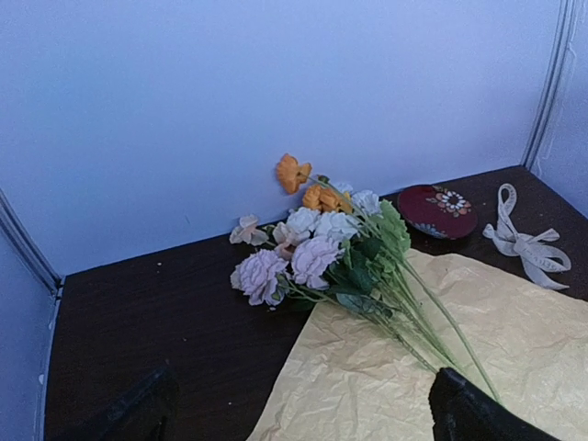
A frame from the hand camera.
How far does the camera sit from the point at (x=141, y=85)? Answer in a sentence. The z-distance from the camera to the point at (x=141, y=85) is 34.9 cm.
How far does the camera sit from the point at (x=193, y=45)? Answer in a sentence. The z-distance from the camera to the point at (x=193, y=45) is 34.1 cm.
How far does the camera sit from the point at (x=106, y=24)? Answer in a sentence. The z-distance from the camera to the point at (x=106, y=24) is 27.9 cm.
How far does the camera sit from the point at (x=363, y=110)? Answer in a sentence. The z-distance from the camera to the point at (x=363, y=110) is 48.3 cm.
